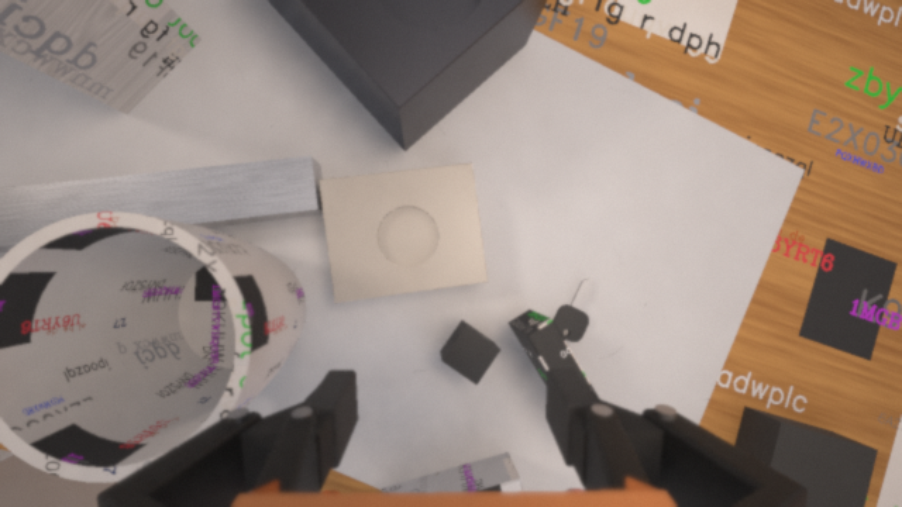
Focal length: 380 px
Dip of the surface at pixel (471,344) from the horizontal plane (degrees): 0
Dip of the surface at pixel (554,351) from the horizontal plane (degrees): 0
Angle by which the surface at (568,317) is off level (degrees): 0
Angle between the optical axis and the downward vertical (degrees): 5
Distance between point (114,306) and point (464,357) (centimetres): 16.0
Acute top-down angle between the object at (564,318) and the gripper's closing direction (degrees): 63
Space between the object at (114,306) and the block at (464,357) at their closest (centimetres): 7.3
